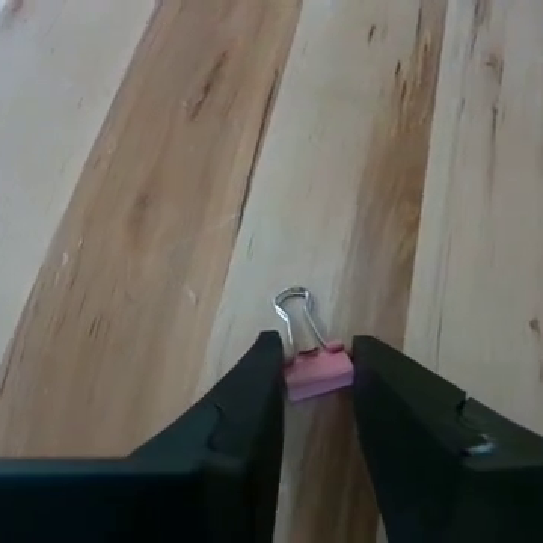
Move the end effector until it points at the pink binder clip — how far in each direction, sideways and vertical (inches)? Answer in a sentence. -> You'd go 0.1 in to the left and 0.0 in down.
Estimate depth: the pink binder clip. Answer in inches. Tell me briefly. -> Roughly 4.2 in.
